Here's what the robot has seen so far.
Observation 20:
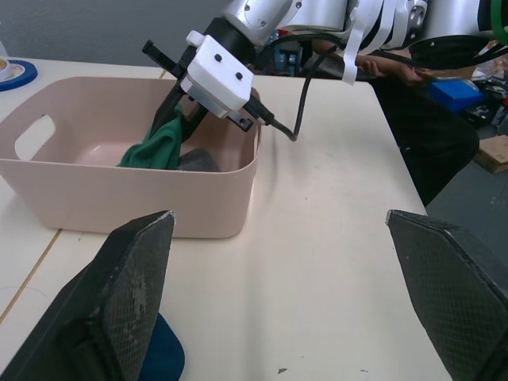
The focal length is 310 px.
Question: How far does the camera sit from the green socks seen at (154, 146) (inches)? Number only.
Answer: 11.1

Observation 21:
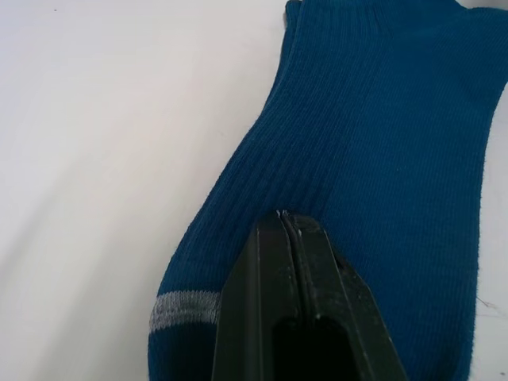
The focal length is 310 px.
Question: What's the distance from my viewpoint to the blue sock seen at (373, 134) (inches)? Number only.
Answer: 4.3

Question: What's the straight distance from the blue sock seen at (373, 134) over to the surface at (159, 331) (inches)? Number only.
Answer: 3.6

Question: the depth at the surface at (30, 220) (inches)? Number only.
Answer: 4.1

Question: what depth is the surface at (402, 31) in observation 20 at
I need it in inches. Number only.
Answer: 11.1

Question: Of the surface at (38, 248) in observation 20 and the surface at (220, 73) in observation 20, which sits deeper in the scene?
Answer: surface at (38, 248) in observation 20

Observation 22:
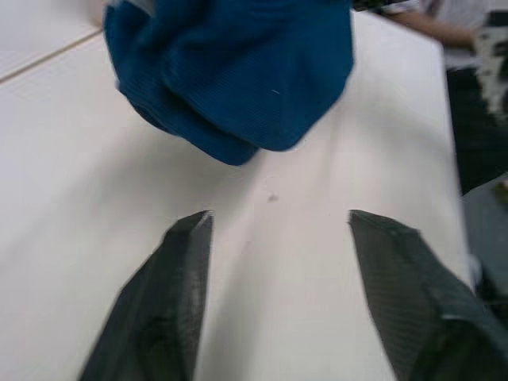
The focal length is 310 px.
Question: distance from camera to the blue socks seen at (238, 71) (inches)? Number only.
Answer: 4.4

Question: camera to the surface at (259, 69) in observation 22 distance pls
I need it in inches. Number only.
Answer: 4.5

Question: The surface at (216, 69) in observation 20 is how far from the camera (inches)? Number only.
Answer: 8.2

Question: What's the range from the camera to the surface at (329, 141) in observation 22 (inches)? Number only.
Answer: 11.5

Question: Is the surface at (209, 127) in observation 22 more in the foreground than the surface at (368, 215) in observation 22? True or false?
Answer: false

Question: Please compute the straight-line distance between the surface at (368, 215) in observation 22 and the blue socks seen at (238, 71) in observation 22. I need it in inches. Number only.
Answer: 2.6

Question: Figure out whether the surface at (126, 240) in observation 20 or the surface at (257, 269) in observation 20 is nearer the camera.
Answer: surface at (126, 240) in observation 20

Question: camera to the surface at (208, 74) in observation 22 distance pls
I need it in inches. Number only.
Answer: 4.3

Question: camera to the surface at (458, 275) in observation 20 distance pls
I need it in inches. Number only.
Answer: 2.6

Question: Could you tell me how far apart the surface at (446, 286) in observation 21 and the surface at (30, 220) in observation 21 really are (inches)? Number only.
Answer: 5.2

